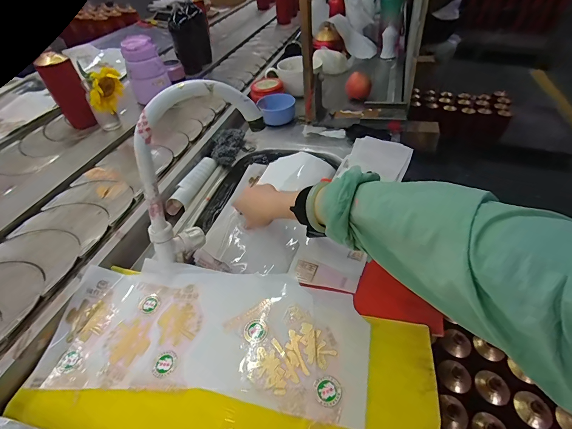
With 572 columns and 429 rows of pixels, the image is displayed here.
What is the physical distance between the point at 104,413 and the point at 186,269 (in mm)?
209

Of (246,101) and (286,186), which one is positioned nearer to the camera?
(246,101)

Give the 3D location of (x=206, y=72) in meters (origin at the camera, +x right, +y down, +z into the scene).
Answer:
(-0.316, -0.562, 1.174)

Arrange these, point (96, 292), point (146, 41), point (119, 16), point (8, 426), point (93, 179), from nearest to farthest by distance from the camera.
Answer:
point (8, 426), point (96, 292), point (93, 179), point (146, 41), point (119, 16)

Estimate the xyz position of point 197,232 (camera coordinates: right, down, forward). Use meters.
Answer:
(-0.152, 0.031, 0.506)

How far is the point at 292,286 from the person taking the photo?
46.6cm

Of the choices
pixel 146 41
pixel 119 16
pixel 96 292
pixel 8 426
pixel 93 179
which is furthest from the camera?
pixel 119 16

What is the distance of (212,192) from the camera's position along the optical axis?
67.7cm

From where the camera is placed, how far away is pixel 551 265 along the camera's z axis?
191mm

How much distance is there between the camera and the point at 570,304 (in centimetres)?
17.8

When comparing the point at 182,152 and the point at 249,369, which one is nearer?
the point at 249,369

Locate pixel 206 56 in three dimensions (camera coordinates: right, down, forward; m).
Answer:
(-0.305, -0.606, 1.135)

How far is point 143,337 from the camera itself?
0.431 m

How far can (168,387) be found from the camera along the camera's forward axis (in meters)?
0.378

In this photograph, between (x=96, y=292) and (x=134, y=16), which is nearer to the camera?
(x=96, y=292)

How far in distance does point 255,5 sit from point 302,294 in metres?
1.945

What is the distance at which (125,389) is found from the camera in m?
0.381

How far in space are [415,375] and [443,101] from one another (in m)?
2.055

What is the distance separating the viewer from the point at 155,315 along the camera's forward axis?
1.484ft

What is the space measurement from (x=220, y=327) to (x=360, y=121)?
0.629 metres

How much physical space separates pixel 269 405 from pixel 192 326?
0.155m

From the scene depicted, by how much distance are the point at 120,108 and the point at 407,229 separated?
0.914 m

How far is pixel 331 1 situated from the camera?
128.0 centimetres
